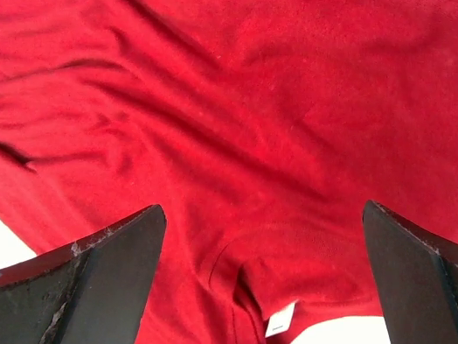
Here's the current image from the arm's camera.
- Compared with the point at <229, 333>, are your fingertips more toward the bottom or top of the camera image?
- The fingertips are closer to the top edge than the point at <229, 333>.
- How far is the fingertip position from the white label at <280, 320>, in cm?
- I'd put it at 13.8 cm.
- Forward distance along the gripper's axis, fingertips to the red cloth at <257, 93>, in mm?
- Close to 79 mm.
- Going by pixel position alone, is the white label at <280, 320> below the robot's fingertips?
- Yes.
